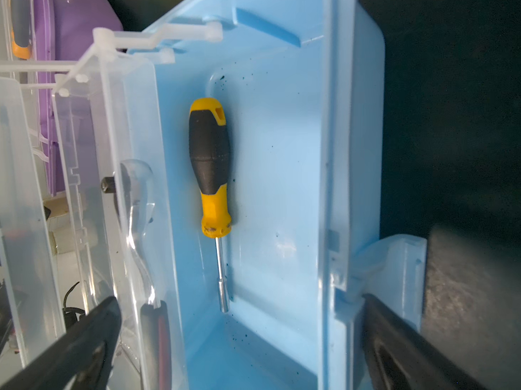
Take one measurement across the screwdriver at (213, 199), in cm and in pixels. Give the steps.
Physical size ≈ 19.0 cm
Opposite edges: (205, 97), (223, 312)
Size in pixels = √((223 - 205)² + (312 - 97)²) = 216 px
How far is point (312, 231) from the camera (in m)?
0.160
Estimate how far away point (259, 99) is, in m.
0.172
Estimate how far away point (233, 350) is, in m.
0.219
